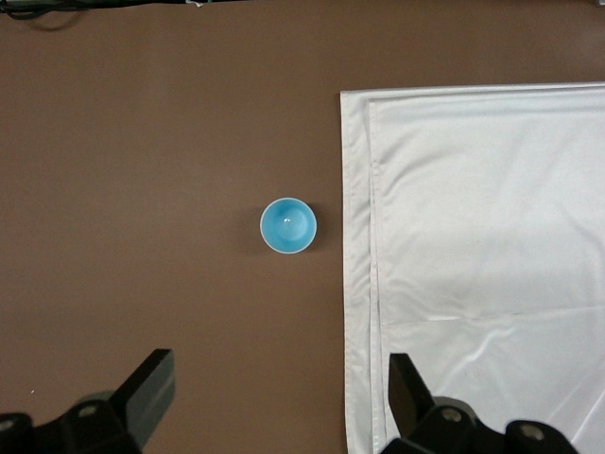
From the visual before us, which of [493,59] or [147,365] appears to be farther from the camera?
[493,59]

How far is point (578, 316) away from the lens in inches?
22.75

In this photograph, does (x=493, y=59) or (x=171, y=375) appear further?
(x=493, y=59)

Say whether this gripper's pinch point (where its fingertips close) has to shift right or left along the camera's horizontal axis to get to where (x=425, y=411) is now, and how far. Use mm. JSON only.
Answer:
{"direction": "right", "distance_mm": 47}

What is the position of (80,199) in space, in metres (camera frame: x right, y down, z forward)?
(-0.361, -0.051, 0.584)

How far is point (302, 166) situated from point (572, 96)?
43.5 cm

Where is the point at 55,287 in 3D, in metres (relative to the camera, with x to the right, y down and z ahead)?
(-0.406, 0.091, 0.589)

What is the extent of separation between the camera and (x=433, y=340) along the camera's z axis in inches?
22.89

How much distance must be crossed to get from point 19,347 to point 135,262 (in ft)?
0.78

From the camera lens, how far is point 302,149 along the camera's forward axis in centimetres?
57.8

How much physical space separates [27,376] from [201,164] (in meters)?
0.45

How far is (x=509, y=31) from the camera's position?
565 millimetres

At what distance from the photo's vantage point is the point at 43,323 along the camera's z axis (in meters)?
0.59

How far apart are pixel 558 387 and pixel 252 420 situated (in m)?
0.49

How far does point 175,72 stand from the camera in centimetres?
57.6

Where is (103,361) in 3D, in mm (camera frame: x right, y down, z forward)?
(-329, 213, 592)

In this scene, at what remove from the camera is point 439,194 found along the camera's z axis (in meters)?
0.57

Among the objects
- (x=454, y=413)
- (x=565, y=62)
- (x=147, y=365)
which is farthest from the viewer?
(x=565, y=62)

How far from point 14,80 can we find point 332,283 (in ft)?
1.97

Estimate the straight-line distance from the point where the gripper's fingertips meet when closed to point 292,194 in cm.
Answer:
43.4

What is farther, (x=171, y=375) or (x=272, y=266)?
(x=272, y=266)

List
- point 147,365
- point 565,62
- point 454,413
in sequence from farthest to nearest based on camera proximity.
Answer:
1. point 565,62
2. point 147,365
3. point 454,413

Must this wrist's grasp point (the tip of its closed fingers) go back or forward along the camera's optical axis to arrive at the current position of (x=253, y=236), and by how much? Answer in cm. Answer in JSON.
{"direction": "forward", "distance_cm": 42.0}

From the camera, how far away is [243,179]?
0.58m

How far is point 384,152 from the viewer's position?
57.3cm

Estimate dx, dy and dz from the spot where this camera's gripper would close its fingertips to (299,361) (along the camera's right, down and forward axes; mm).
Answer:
(0, 148, 424)

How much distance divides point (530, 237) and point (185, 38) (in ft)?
2.07
